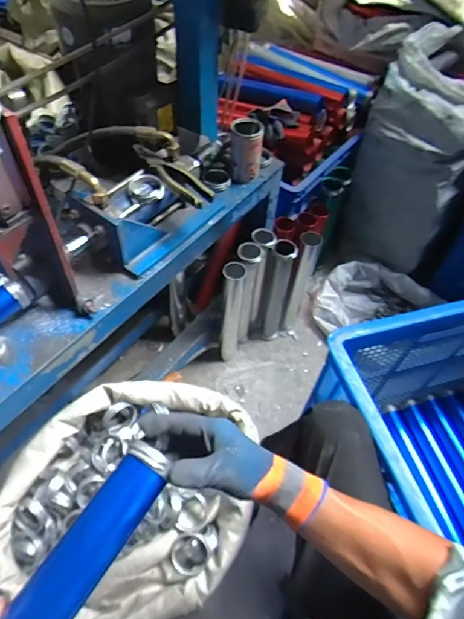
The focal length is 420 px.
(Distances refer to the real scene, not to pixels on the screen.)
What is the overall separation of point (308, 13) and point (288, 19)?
0.07 m

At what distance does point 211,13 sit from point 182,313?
27.00 inches

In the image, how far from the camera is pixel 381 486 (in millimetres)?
562

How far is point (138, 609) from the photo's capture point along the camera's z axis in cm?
60.4

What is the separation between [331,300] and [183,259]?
1.882 feet

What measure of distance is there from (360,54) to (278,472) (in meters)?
1.33

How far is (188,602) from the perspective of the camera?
615 millimetres

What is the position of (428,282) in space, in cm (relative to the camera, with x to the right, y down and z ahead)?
(57.6, -7.9, 123.5)

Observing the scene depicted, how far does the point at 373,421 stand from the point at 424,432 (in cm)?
46.4

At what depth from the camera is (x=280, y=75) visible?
1213 mm

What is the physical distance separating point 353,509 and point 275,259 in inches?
25.85

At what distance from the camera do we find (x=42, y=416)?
97.5 cm

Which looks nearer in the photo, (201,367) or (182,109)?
(182,109)

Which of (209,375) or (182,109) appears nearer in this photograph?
(182,109)

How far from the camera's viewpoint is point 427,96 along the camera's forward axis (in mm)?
1057

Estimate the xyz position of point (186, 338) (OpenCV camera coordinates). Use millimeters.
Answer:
(-115, 74, 1061)

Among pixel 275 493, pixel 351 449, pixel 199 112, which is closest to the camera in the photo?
pixel 275 493

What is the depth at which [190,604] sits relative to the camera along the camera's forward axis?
0.62 meters

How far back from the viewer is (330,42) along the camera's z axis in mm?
1334

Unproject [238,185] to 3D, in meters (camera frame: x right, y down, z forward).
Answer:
(0.015, -0.268, 0.909)

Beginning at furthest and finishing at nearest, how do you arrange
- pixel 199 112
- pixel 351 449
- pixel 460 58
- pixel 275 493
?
pixel 460 58, pixel 199 112, pixel 351 449, pixel 275 493

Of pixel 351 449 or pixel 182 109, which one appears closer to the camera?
pixel 351 449

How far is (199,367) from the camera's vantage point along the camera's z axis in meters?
1.19
